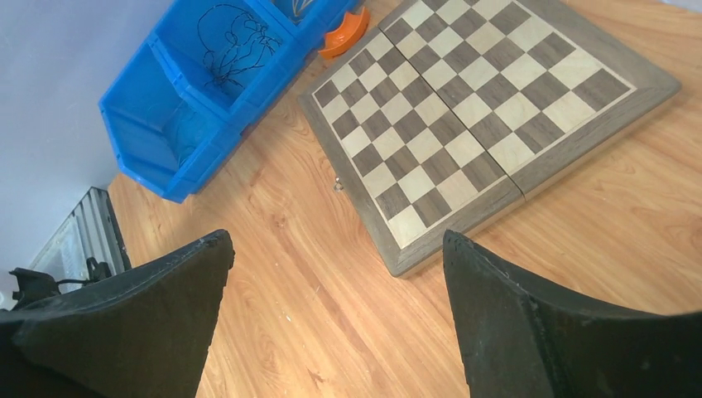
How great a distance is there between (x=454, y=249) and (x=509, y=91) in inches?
10.91

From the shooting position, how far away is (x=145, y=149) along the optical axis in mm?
584

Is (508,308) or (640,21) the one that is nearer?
(508,308)

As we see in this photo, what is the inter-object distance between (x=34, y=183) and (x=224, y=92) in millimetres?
449

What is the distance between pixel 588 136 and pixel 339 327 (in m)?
0.30

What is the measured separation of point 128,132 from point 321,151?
35.2cm

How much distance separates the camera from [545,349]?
68 millimetres

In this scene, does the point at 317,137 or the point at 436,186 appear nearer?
the point at 436,186

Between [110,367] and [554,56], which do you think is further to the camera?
[554,56]

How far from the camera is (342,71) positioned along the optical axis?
463 mm

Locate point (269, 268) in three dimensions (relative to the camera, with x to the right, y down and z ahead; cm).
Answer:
(-10.0, 9.3, 46.0)

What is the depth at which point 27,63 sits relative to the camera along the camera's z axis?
580mm

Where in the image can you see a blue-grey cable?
[180,137]

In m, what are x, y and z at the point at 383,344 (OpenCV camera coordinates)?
(0.037, 0.149, 0.359)

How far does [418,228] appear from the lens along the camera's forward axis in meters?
0.35

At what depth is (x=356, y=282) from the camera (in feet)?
1.29

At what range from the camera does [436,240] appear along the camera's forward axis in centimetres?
33.9

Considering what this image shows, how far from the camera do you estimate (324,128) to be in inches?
17.83

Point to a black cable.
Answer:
[231,37]
